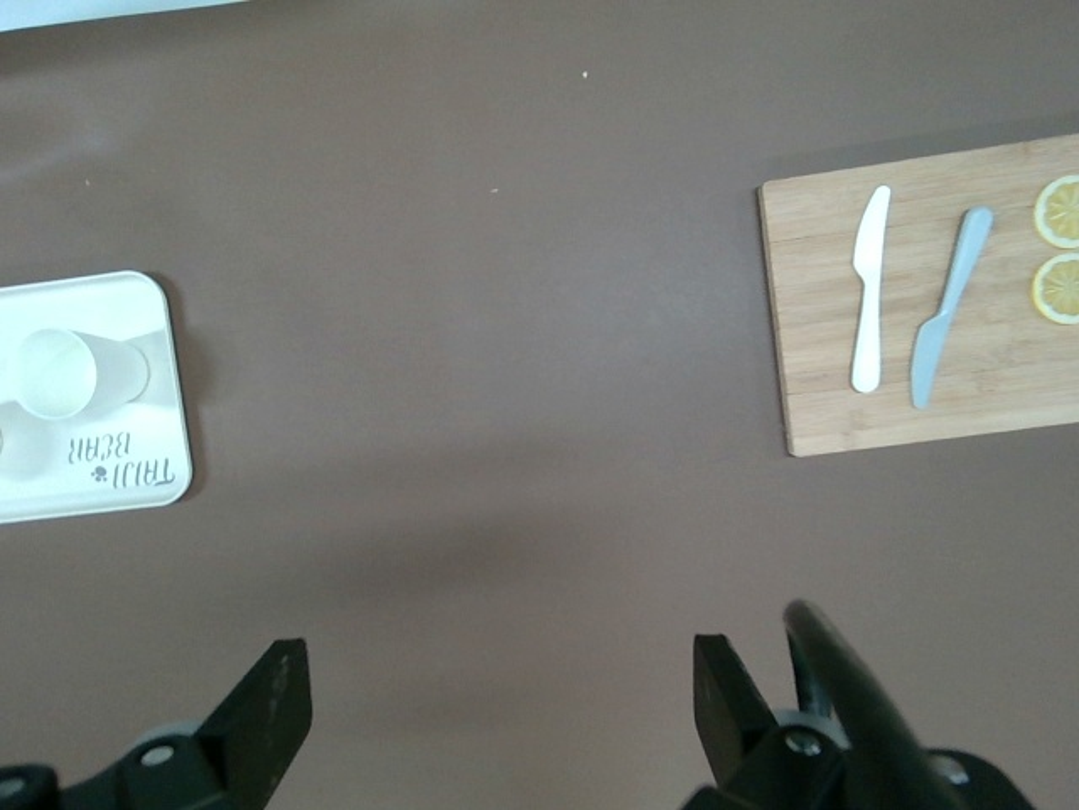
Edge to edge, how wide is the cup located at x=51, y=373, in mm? Roughly 68 millimeters.
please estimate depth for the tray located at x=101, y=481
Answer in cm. 62.3 centimeters, roughly.
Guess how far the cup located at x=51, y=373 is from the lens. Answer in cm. Close to 55.7 centimeters.
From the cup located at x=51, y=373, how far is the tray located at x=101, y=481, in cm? About 12.0 centimeters.
